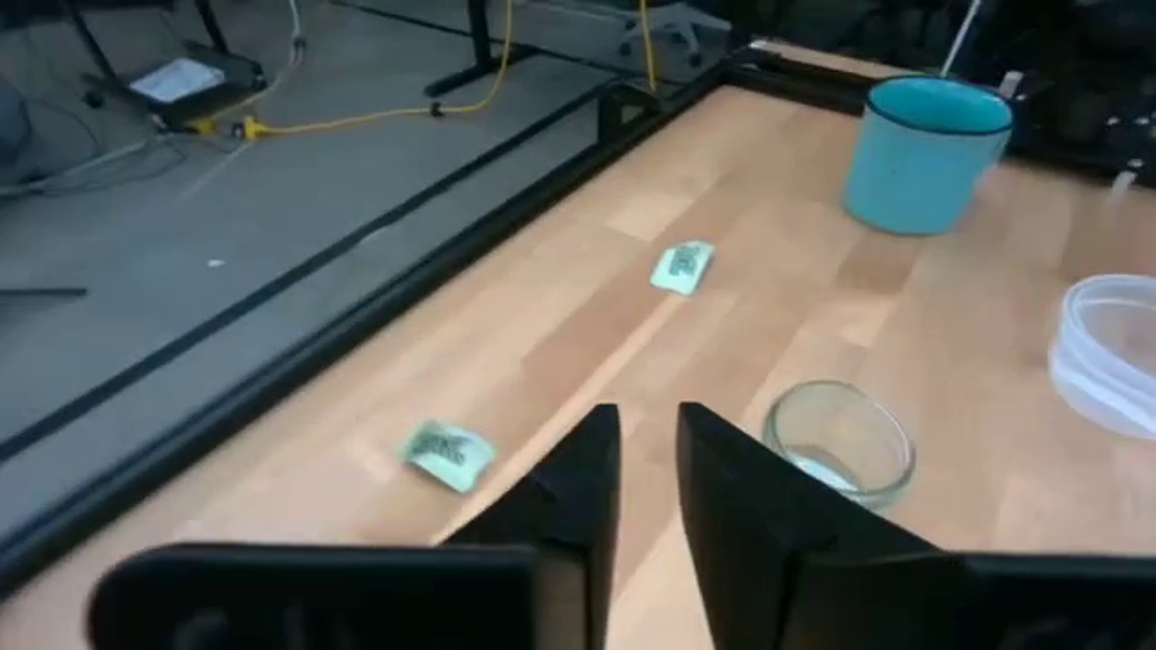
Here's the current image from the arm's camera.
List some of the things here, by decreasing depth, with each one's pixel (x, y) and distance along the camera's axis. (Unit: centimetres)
1. green paper packet: [681, 268], 45.3 cm
2. turquoise cup: [925, 143], 43.0 cm
3. green paper packet: [456, 455], 33.7 cm
4. clear plastic container: [1102, 352], 32.3 cm
5. clear glass bowl: [837, 434], 30.9 cm

